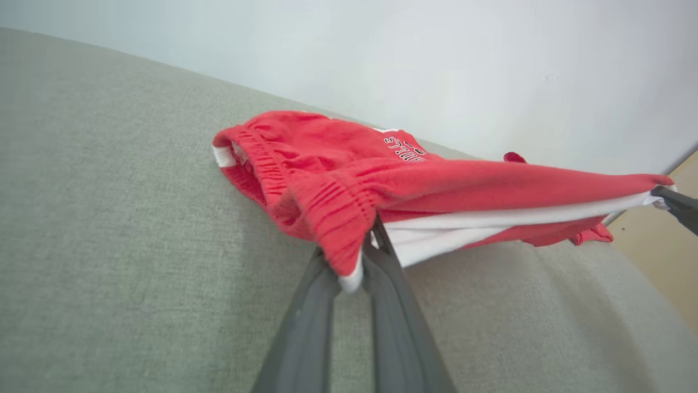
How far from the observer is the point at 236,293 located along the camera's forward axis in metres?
0.145

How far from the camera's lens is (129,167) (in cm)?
17.5

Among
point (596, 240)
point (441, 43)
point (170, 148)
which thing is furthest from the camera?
point (441, 43)

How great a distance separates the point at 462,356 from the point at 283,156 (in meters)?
0.180

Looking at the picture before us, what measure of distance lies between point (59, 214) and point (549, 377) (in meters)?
0.336

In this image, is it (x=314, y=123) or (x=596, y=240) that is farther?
(x=596, y=240)

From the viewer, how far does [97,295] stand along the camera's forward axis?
120 mm

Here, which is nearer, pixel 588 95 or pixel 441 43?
pixel 441 43

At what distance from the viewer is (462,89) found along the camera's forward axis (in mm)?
609

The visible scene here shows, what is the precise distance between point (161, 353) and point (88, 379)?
0.088ft

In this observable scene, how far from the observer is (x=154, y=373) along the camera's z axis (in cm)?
11.0

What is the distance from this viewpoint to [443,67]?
57.0 cm

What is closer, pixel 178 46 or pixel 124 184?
pixel 124 184

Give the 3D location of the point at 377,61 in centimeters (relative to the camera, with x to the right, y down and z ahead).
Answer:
(6.5, -25.4, 53.6)

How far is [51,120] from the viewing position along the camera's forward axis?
7.06 inches

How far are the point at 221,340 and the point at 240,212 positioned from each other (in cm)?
8.0

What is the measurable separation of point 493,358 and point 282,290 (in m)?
0.155

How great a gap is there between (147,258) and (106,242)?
0.075ft

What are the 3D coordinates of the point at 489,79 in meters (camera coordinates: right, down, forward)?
(0.332, -0.250, 0.606)

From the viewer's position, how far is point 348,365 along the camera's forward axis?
0.469 feet

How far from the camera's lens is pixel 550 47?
0.584 meters

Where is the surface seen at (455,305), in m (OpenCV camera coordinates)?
(0.083, 0.089, 0.199)

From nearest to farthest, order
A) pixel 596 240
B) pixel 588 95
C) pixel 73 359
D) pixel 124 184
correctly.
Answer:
1. pixel 73 359
2. pixel 124 184
3. pixel 596 240
4. pixel 588 95
